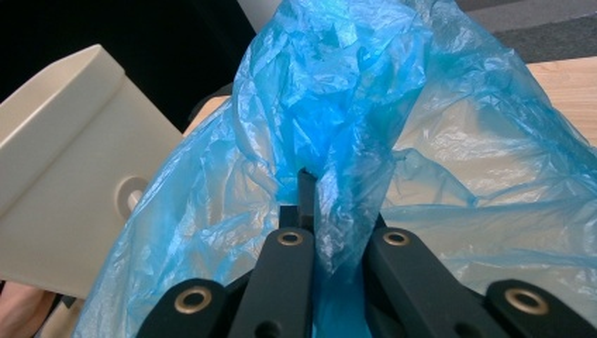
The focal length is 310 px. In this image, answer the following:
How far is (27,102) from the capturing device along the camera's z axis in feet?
0.98

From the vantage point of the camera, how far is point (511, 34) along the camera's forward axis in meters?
1.19

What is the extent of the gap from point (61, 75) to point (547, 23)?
150.9 cm

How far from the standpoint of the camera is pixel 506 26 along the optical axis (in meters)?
1.23

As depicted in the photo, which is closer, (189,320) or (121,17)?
(189,320)

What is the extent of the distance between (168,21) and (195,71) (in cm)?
21.6

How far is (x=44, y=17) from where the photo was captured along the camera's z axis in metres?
0.99

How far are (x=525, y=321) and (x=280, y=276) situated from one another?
0.138 feet

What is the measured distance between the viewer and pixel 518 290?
0.06m

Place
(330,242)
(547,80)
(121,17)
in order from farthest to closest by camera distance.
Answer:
(121,17) → (547,80) → (330,242)

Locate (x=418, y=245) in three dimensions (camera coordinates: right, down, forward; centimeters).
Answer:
(2.7, 1.7, 6.9)

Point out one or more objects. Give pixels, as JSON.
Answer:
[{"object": "bin", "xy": [72, 157]}]

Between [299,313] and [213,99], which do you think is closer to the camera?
[299,313]

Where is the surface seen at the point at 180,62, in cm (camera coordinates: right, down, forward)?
(-50.4, -45.6, 131.4)

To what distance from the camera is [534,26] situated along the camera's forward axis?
45.68 inches

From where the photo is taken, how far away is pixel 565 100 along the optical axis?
0.34 meters

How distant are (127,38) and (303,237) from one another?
4.488ft

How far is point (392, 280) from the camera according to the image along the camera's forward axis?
0.197 ft
